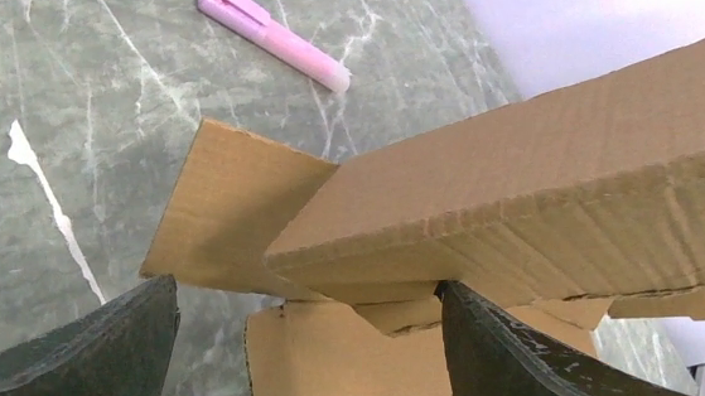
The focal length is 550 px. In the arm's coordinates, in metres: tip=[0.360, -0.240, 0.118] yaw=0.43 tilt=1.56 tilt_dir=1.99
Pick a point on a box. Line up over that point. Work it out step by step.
Box: at (648, 194)
Spot straight below the gripper: (308, 288)
Error right in the image ≈ 0.016 m
Error up in the image ≈ -0.014 m (as if seen from straight overhead; perspective puts the point's pixel above the landing spot)
Image right, in the arm's axes = (cos(yaw), sin(yaw)) = (cos(0.43), sin(0.43)) = (0.909, 0.417)
Image up, in the arm's axes = (-sin(yaw), cos(yaw)) = (-0.417, 0.909)
Move = error right · image right + error up · image up = 0.016 · (0.909, 0.417) + (-0.014) · (-0.417, 0.909) = (0.020, -0.006) m
Target = tip + move = (0.360, -0.240) + (0.020, -0.006) = (0.380, -0.246) m
Length of the move = √(0.020² + (-0.006)²) = 0.021 m
Lined up already (within 0.02 m)? 0.021 ≥ 0.02, so no
